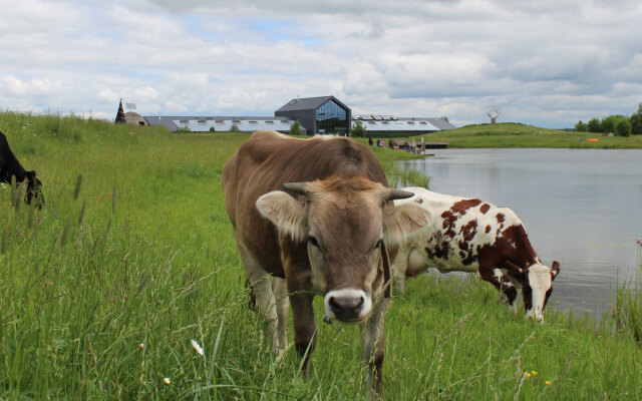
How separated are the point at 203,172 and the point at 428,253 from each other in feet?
31.1

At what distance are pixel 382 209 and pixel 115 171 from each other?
9.77 metres

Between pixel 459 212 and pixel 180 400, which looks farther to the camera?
pixel 459 212

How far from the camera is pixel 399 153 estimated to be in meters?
47.0

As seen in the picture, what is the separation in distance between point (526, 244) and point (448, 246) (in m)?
0.99

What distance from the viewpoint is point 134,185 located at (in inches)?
430

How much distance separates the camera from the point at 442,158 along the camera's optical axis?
47.1 metres

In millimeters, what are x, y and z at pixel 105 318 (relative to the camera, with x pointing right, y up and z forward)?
(-827, -453, 2066)

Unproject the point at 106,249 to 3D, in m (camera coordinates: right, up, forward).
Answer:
(-1.54, -0.35, 3.88)

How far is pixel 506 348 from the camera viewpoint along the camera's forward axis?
455 cm

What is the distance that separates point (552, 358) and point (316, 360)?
2.36m

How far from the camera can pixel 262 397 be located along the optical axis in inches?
78.6

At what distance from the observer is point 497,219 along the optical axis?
719 cm

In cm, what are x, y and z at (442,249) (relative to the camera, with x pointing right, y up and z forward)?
(167, -67, 739)

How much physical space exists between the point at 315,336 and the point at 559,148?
77.3m

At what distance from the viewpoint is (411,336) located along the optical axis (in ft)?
14.8

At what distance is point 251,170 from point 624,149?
73.3 m

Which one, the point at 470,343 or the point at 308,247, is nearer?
the point at 308,247

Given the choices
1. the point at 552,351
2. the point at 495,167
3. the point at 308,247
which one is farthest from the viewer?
the point at 495,167

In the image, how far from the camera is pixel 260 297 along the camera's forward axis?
5109 millimetres

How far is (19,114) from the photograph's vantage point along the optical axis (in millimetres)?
17547

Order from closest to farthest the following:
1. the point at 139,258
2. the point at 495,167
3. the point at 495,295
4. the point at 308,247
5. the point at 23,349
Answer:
the point at 23,349 → the point at 308,247 → the point at 139,258 → the point at 495,295 → the point at 495,167

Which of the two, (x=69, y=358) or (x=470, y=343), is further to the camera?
(x=470, y=343)
